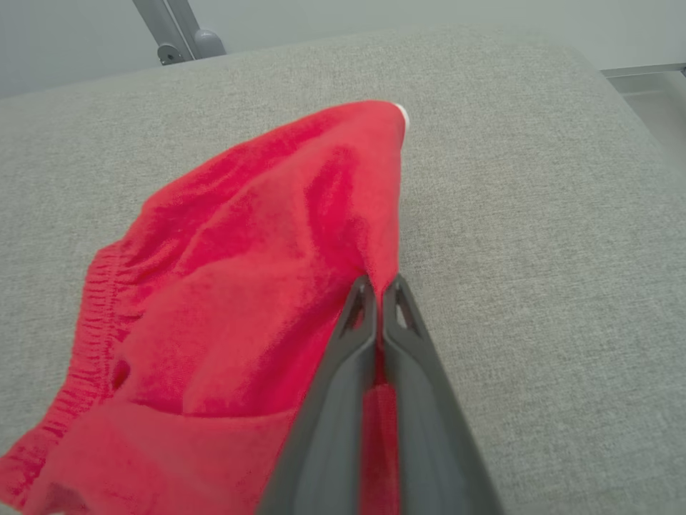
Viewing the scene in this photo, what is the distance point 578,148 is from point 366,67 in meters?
0.17

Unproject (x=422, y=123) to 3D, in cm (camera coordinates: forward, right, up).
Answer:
(23.9, 5.5, 9.2)

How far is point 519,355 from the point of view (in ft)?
0.53

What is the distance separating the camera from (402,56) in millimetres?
282

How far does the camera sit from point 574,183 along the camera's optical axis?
8.19 inches

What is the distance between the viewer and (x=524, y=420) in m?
0.15

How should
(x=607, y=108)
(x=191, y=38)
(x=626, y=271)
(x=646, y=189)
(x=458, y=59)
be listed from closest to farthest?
(x=626, y=271), (x=646, y=189), (x=607, y=108), (x=458, y=59), (x=191, y=38)

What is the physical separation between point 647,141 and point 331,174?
0.785ft

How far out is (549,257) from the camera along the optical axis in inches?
7.25

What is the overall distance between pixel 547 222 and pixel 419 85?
5.58 inches

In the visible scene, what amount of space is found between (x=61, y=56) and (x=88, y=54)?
45 mm

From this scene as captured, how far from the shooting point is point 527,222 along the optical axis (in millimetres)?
196

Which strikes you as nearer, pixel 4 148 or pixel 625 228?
pixel 625 228

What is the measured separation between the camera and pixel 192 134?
245 mm

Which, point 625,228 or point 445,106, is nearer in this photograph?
point 625,228

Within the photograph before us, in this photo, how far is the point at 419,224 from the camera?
199 millimetres

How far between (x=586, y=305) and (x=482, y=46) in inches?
9.51

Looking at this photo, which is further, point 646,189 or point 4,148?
point 4,148

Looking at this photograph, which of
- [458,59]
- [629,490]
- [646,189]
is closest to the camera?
[629,490]

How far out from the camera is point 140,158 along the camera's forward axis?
0.24 meters

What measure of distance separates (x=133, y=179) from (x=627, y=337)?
292mm

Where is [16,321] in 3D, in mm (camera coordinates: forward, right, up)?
(184, -169, -33)

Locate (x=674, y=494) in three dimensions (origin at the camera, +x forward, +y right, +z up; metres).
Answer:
(0.134, 0.142, -0.102)
